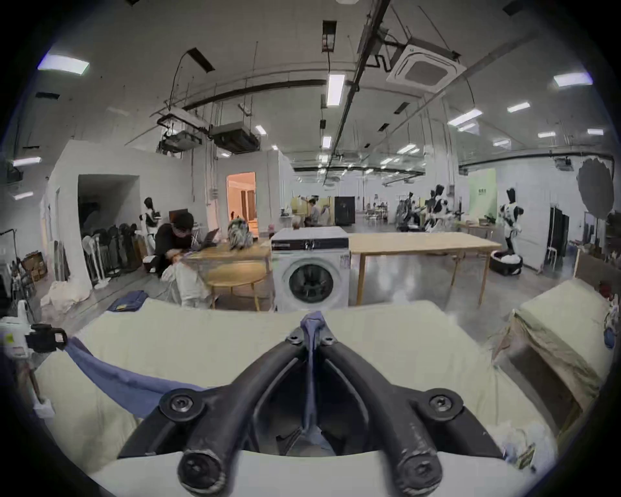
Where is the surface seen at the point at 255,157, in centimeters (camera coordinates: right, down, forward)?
(-194.8, -320.1, 578.3)

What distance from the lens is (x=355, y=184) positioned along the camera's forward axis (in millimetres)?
7604

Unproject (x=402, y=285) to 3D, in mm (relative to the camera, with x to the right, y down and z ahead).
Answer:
(1379, 548, 2494)

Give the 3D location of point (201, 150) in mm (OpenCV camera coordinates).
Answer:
(-3708, -3357, 4980)

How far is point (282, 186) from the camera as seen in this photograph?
6.463 metres

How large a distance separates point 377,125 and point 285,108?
4413 mm

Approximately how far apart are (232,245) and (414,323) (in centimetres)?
150.5

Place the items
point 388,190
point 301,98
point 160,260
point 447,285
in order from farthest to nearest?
point 388,190, point 301,98, point 447,285, point 160,260

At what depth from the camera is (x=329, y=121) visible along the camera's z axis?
23.638ft

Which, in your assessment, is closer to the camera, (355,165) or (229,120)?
(229,120)

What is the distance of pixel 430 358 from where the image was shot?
48.9cm

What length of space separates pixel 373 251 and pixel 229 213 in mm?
6172

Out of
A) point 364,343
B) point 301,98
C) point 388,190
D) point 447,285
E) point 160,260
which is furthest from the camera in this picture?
point 388,190

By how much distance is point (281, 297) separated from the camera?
4.738ft

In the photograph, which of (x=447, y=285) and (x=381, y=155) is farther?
(x=381, y=155)

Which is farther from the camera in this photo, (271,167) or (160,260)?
(271,167)

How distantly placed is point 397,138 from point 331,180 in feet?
11.940

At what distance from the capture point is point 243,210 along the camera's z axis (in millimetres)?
6962

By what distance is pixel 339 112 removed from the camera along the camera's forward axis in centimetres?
649.0

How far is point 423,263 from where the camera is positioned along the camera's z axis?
3261 mm

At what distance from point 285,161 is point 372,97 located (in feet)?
14.097

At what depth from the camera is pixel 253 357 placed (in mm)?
583

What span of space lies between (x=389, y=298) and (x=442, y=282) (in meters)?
1.034
